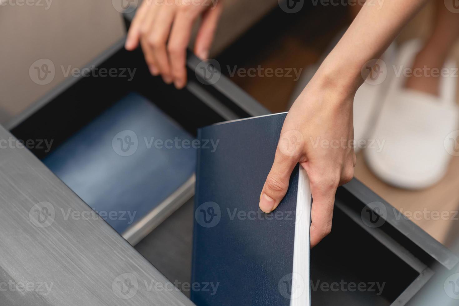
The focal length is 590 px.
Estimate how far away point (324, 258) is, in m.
0.586
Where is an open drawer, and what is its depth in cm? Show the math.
Position in the image: (130, 136)
Edge pixels: (38, 157), (256, 101)
Span in pixels = √((256 − 38)² + (157 − 101)²) = 225 px
True span ≈ 24.3 cm
Depth = focal length × true span / span in pixels = 590 × 24.3 / 225 = 63.7 cm
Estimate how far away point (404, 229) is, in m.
0.517
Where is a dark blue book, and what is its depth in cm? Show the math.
Position in the image: (125, 161)
Edge pixels: (64, 181), (193, 137)
Span in pixels = √((193 − 64)² + (181 − 137)²) = 136 px
True span ≈ 14.9 cm
Depth = focal length × true span / span in pixels = 590 × 14.9 / 136 = 64.6 cm
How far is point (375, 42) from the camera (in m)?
0.534
